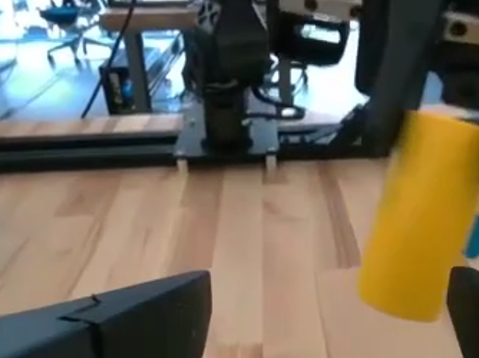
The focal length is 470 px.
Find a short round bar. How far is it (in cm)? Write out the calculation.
Location: (425, 212)
Opposite edges: (404, 318), (466, 120)
Apparent size = √((466 − 404)² + (318 − 120)²) = 207 px
Real size ≈ 6.0 cm
Distance = focal length × real size ÷ apparent size = 470 × 6.0 ÷ 207 = 13.6 cm
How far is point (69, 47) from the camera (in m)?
4.02
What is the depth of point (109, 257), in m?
0.42
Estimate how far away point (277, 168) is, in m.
0.57
